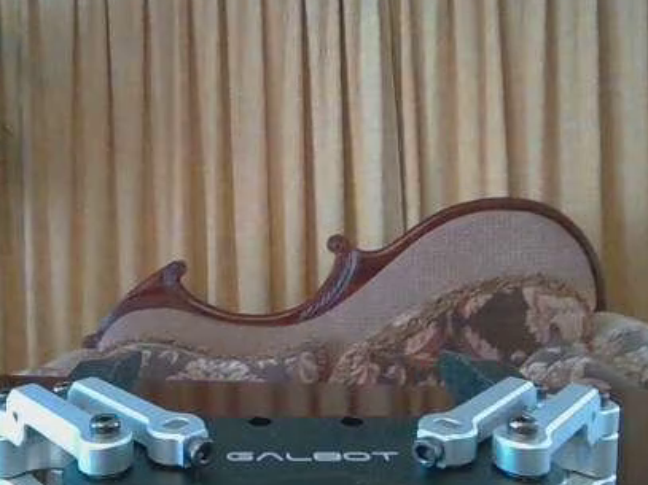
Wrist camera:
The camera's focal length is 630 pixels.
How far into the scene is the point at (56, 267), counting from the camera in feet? Approximately 8.9 feet.
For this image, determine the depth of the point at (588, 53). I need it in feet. 8.3 feet from the camera.
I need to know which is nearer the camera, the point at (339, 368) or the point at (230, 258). The point at (339, 368), by the look of it.
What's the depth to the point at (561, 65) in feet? I'd estimate 8.4 feet.
